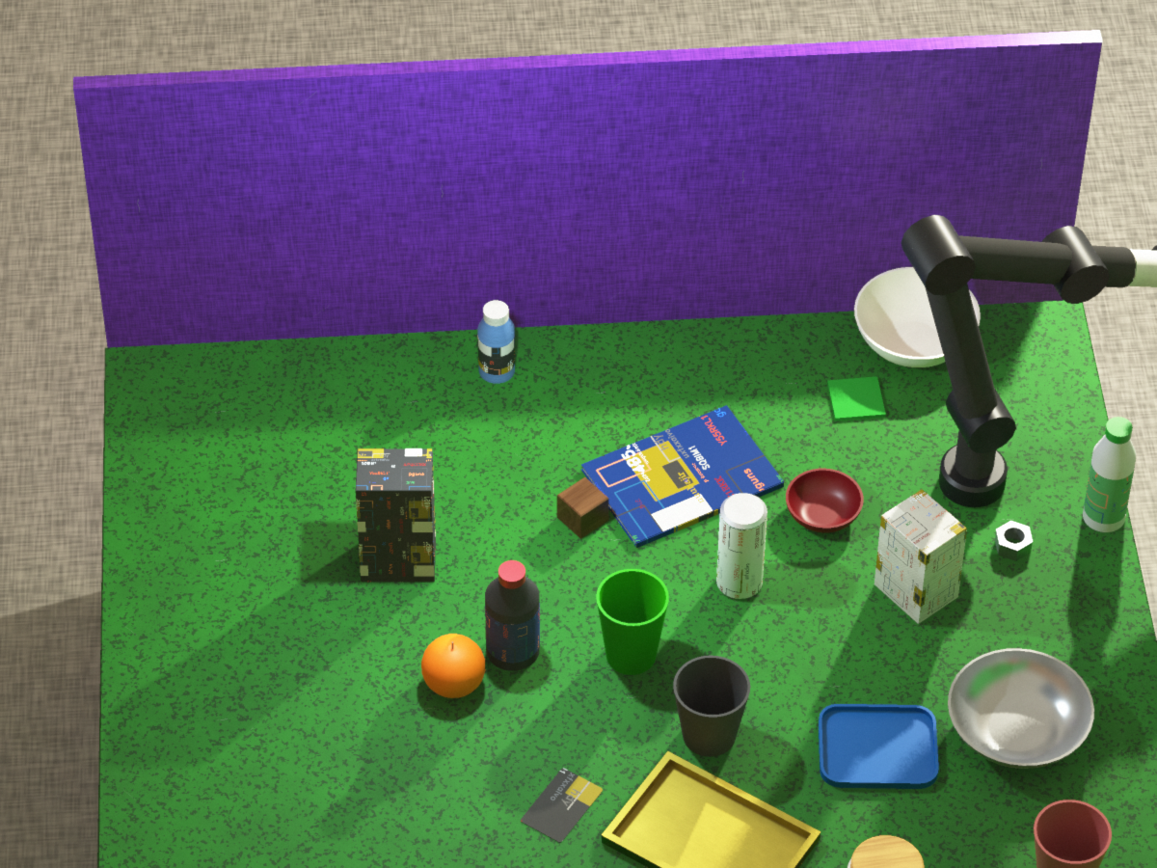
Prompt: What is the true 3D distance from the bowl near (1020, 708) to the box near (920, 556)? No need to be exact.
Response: 0.2 meters

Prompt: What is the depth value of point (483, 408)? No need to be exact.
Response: 4.5 meters

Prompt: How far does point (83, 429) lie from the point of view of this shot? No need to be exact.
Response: 5.3 meters

